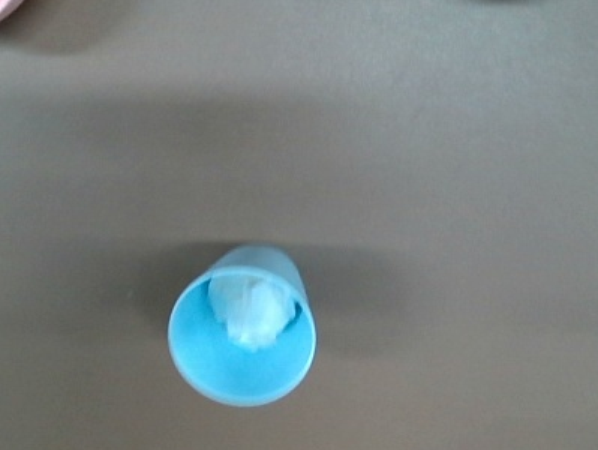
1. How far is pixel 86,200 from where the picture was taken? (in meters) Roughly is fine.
~0.36 meters.
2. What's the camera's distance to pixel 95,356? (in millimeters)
~388 millimeters.
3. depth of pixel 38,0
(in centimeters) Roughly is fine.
~33 centimeters.
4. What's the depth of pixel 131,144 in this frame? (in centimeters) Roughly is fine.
~35 centimeters.
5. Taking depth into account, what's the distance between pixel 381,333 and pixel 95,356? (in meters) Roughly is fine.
~0.20 meters.
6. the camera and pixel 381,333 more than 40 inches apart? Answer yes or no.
No.
